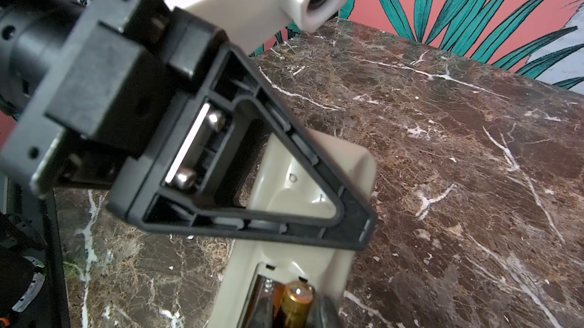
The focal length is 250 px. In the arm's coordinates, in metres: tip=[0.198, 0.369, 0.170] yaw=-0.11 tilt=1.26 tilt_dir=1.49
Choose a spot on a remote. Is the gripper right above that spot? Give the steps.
Remote: at (346, 165)
Spot straight below the gripper: (289, 310)
Error right in the image ≈ 0.027 m
Error up in the image ≈ 0.041 m
Image right, in the arm's axes = (cos(yaw), sin(yaw)) = (cos(-0.11), sin(-0.11)) = (0.994, -0.110)
Image up, in the arm's axes = (-sin(yaw), cos(yaw)) = (0.110, 0.994)
Move = error right · image right + error up · image up = 0.027 · (0.994, -0.110) + 0.041 · (0.110, 0.994) = (0.031, 0.038) m
New position = tip + move = (0.198, 0.369) + (0.031, 0.038) = (0.229, 0.407) m
Distance to move = √(0.031² + 0.038²) = 0.049 m
Lined up (within 0.02 m)? 0.049 ≥ 0.02, so no
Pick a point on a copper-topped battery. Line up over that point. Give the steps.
Copper-topped battery: at (296, 299)
Spot straight below the gripper: (289, 310)
Error right in the image ≈ 0.003 m
Error up in the image ≈ 0.000 m
Image right, in the arm's axes = (cos(yaw), sin(yaw)) = (cos(-0.11), sin(-0.11)) = (0.994, -0.110)
Image up, in the arm's axes = (-sin(yaw), cos(yaw)) = (0.110, 0.994)
Move = error right · image right + error up · image up = 0.003 · (0.994, -0.110) + 0.000 · (0.110, 0.994) = (0.003, 0.000) m
New position = tip + move = (0.198, 0.369) + (0.003, 0.000) = (0.201, 0.369) m
Distance to move = √(0.003² + 0.000²) = 0.003 m
Lined up before the move (within 0.02 m)? 0.003 < 0.02, so yes
